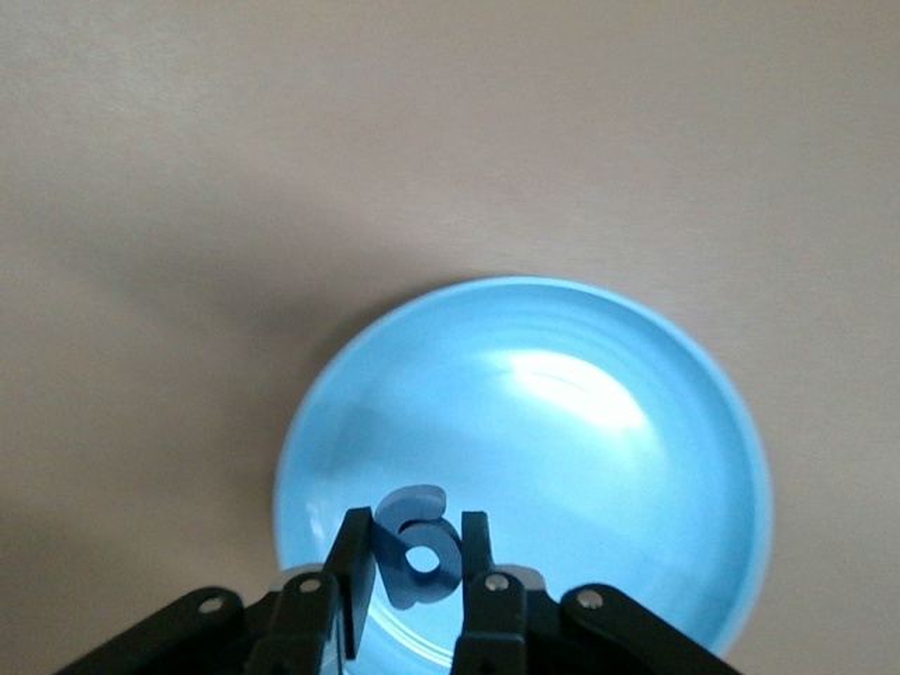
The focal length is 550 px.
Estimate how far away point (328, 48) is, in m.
0.23
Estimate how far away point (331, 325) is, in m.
0.23
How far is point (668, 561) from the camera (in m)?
0.24
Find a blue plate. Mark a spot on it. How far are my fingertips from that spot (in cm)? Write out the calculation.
Where the fingertips would meet: pixel (417, 537), depth ≈ 16.4 cm
Blue plate: pixel (564, 414), depth ≈ 23.4 cm
Ahead = object depth - fingertip depth = 23.4 - 16.4 = 7.0 cm
Right of the fingertips ≈ 5.9 cm
Down from the fingertips ≈ -2.8 cm
Total distance = √(ahead² + right² + down²) = √(7.0² + 5.9² + (-2.8)²) = 9.6 cm
